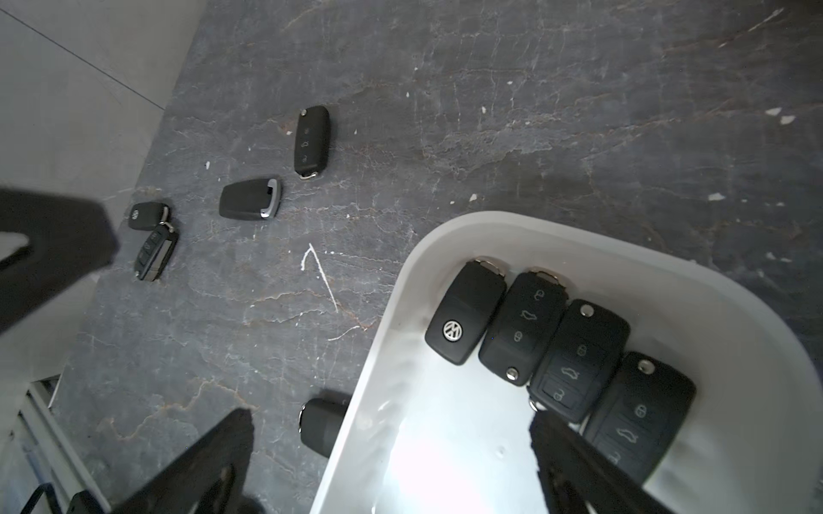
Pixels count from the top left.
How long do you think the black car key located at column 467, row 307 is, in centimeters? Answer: 6.7cm
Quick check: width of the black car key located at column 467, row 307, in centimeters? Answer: 3.2cm
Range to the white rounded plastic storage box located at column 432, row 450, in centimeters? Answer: 19.5cm
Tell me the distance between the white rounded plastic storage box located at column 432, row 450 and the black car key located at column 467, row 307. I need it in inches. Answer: 3.7in
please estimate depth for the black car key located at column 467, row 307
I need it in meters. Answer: 0.190m
